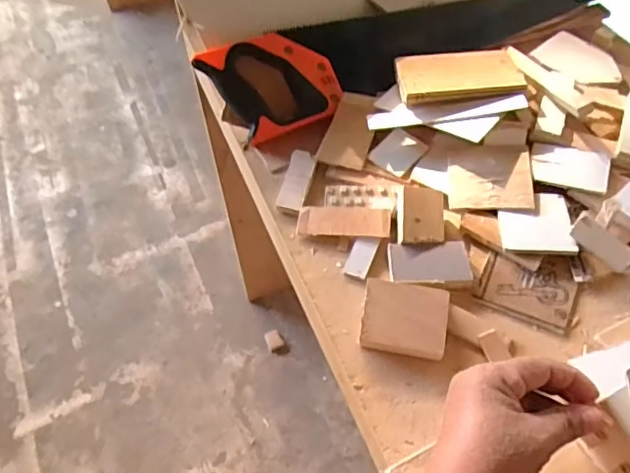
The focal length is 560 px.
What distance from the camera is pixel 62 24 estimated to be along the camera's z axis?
7.169 ft

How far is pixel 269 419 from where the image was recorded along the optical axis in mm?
1294

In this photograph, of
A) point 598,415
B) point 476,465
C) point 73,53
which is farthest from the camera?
point 73,53

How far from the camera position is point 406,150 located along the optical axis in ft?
1.993

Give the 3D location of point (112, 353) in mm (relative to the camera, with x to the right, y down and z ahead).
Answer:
(-516, 299, 1415)

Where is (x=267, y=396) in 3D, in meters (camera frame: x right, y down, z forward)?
(-0.114, 0.382, 1.327)

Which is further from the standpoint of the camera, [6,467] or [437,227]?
[6,467]

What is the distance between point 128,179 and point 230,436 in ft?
2.915

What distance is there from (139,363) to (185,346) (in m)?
0.119

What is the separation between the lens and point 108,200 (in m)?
1.708

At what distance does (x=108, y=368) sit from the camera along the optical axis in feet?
4.555

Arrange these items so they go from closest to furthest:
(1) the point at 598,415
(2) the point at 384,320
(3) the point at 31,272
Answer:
(1) the point at 598,415, (2) the point at 384,320, (3) the point at 31,272

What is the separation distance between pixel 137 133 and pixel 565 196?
1.566 meters

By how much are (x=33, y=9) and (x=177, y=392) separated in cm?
176.1

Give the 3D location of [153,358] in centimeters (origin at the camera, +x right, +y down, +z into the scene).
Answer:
(-40.7, 30.8, 140.2)

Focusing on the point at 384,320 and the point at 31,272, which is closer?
the point at 384,320

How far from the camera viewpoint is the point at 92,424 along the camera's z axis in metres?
1.310

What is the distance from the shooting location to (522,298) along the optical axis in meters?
0.513

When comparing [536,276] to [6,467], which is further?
[6,467]

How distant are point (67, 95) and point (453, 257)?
1817mm

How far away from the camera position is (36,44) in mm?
2099

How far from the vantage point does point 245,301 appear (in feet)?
4.862

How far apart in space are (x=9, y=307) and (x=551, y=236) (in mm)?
1429
